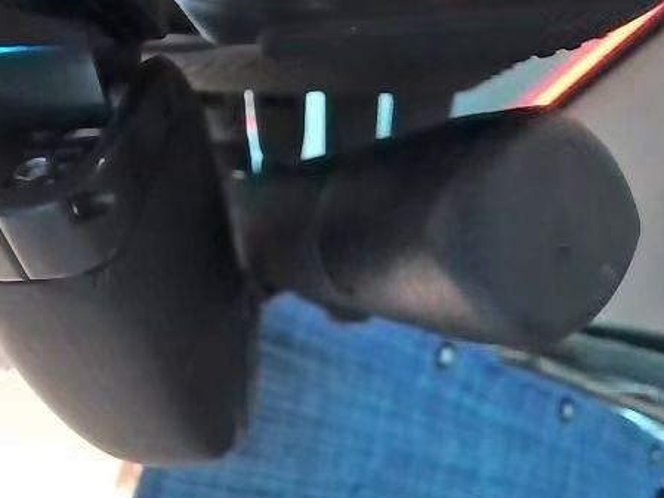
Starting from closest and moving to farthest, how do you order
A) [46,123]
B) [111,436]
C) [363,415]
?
1. [46,123]
2. [111,436]
3. [363,415]

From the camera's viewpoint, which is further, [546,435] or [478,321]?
[546,435]

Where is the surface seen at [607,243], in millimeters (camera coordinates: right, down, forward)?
(42, -1, 72)

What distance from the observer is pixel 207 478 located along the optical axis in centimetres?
15.7

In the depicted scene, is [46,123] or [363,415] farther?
[363,415]

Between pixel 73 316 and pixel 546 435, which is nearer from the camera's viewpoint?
pixel 73 316

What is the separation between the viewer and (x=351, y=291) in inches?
3.02

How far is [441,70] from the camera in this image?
0.063 m

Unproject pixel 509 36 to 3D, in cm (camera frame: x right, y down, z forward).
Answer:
(2.2, -2.7, 5.7)

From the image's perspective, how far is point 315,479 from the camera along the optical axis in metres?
0.173

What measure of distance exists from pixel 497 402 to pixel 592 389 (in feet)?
0.267

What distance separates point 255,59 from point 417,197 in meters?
0.032

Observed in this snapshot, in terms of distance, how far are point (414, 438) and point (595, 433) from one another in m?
0.117

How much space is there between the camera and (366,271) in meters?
0.072

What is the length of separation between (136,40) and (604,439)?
0.292m

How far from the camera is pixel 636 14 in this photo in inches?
2.28

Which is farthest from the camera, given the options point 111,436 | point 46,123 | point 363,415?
point 363,415

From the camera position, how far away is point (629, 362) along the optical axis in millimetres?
278

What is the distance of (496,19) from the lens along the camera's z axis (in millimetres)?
55

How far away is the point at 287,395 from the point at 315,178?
0.113 m

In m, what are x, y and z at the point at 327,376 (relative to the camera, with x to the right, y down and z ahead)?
(-0.002, 0.051, 0.180)

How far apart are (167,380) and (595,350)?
267mm

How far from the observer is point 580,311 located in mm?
69
